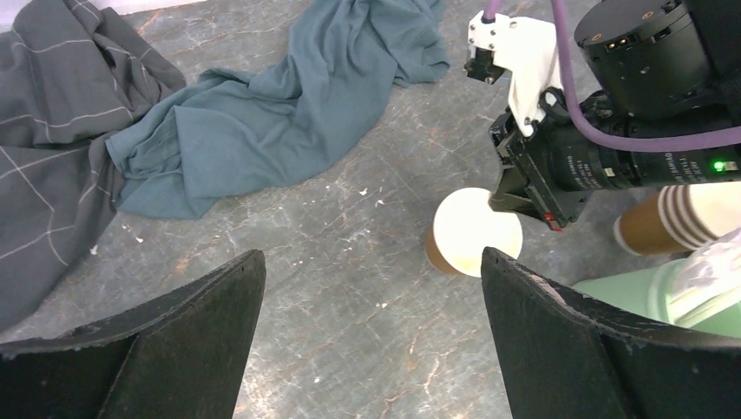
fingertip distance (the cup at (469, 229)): 0.252m
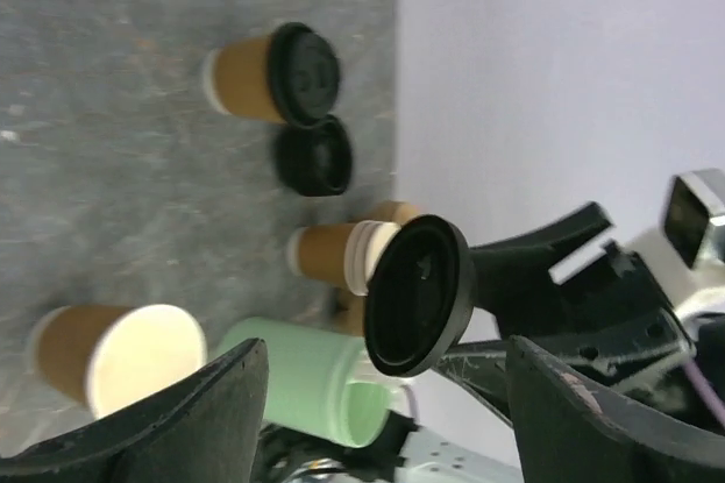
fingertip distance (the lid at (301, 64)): 0.345m
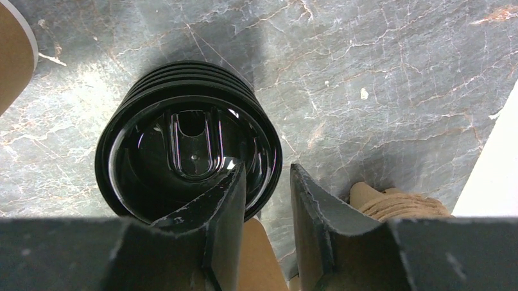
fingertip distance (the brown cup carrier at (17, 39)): 0.136m
